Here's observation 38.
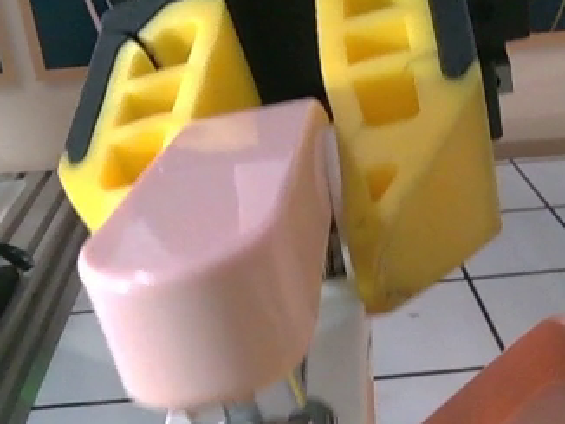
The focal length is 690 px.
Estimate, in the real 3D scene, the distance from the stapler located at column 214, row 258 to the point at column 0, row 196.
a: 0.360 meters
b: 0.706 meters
b

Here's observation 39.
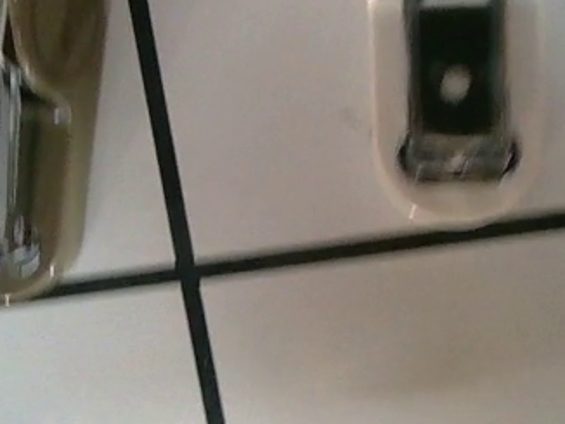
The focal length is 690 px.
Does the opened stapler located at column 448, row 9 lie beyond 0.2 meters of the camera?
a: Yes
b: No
b

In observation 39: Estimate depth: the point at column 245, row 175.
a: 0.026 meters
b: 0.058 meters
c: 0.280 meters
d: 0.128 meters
d

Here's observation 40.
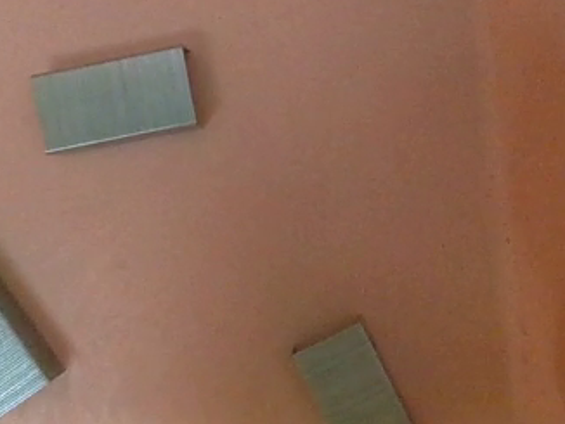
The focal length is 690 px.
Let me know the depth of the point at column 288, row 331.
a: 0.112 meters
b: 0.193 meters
a

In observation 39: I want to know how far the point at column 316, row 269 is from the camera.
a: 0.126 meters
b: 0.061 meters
a

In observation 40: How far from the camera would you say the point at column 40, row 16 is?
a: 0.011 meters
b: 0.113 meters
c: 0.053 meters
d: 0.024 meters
b

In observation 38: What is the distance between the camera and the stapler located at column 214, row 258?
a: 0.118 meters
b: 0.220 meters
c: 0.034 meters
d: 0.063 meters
d

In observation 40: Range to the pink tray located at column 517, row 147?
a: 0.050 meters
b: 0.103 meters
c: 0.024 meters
b

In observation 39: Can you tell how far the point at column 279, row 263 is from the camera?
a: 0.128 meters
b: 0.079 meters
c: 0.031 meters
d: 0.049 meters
a

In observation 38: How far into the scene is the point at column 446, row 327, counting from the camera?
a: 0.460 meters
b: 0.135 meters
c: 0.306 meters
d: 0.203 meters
a

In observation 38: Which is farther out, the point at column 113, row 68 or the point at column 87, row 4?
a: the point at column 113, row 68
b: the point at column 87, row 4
b

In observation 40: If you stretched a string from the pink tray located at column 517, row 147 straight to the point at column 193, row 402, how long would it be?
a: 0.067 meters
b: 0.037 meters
a

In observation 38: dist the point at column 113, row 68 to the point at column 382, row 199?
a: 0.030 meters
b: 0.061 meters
b

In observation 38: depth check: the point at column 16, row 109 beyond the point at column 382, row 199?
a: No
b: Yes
b

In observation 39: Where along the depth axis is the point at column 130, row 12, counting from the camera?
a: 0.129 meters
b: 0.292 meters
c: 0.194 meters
a

